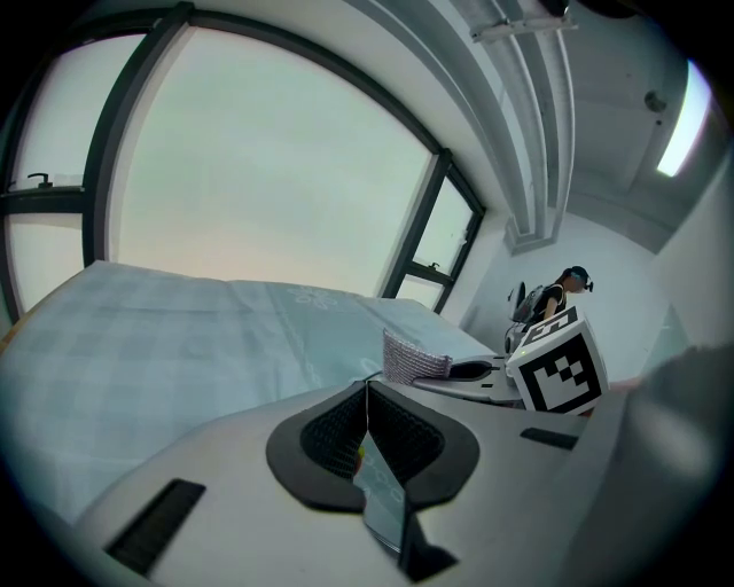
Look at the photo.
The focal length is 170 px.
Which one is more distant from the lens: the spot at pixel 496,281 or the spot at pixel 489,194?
The spot at pixel 496,281

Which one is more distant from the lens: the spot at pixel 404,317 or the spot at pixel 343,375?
The spot at pixel 404,317

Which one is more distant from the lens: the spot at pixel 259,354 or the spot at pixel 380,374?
The spot at pixel 380,374

